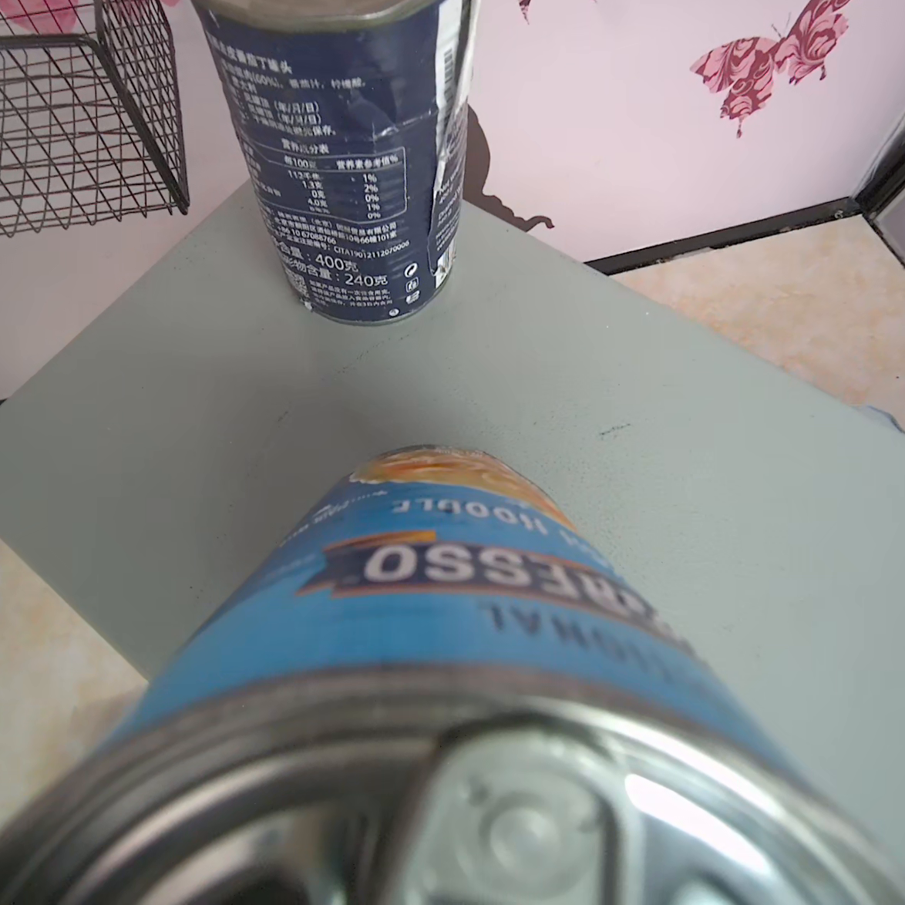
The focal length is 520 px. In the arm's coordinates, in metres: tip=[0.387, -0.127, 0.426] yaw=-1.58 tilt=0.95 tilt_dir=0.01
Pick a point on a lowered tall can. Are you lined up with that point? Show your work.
Lowered tall can: at (343, 62)
Where the gripper would land if it went straight down: (427, 716)
Offset right in the picture ≈ -0.016 m
Offset up in the picture ≈ 0.124 m
Picture right, in the arm's axes = (cos(yaw), sin(yaw)) = (cos(-1.58), sin(-1.58)) = (-0.009, -1.000)
Picture up, in the arm's axes = (-sin(yaw), cos(yaw)) = (1.000, -0.009)
Move = offset right · picture right + offset up · picture up = -0.016 · (-0.009, -1.000) + 0.124 · (1.000, -0.009) = (0.124, 0.015) m
Goal = tip + move = (0.387, -0.127) + (0.124, 0.015) = (0.511, -0.112) m
Distance to move = √(0.124² + 0.015²) = 0.125 m
Lined up (within 0.02 m)? 0.125 ≥ 0.02, so no
